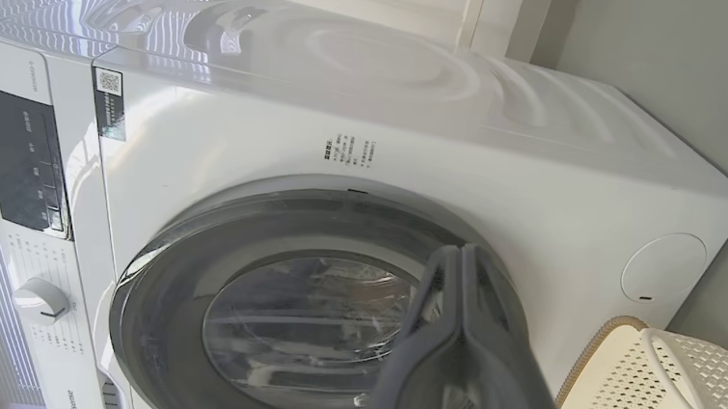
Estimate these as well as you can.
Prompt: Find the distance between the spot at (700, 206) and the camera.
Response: That's 18.0in.

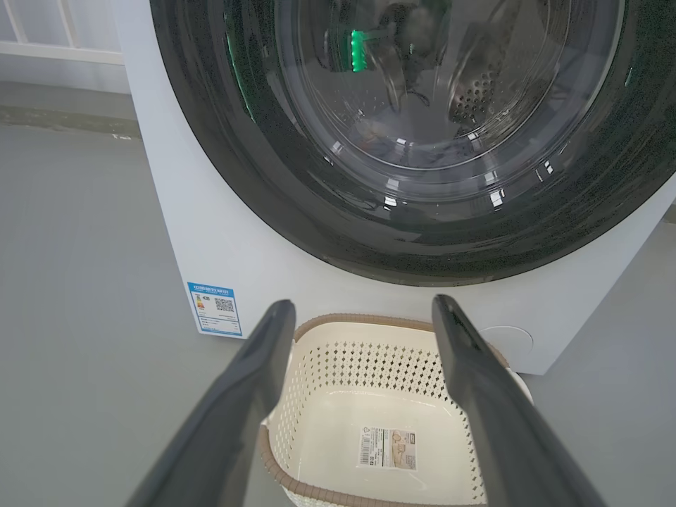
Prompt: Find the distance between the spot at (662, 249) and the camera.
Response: That's 36.7in.

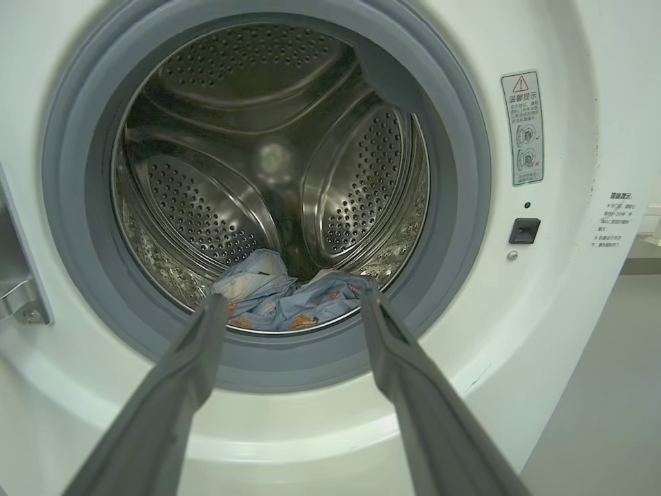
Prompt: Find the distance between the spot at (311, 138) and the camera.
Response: That's 20.7in.

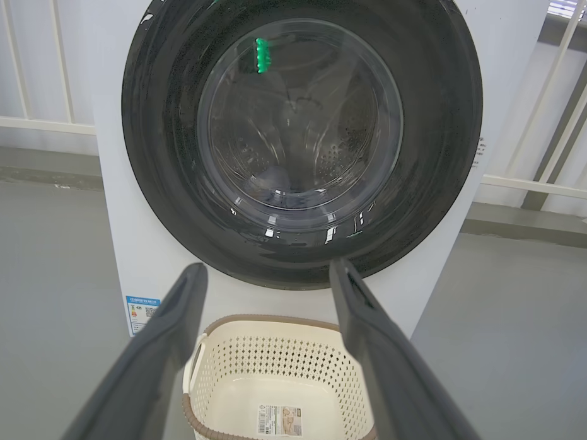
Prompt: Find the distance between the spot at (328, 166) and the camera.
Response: That's 19.3in.

